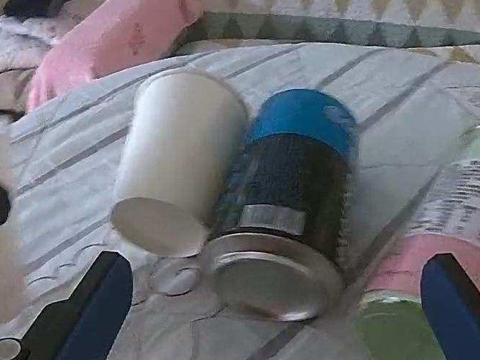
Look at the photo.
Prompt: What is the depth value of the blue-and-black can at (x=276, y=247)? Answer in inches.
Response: ~6.7 in

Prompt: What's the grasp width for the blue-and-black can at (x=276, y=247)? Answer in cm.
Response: ~5.6 cm

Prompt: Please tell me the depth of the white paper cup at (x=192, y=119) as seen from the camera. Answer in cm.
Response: ~23.6 cm

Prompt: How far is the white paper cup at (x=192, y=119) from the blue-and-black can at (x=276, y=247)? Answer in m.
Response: ~0.095 m

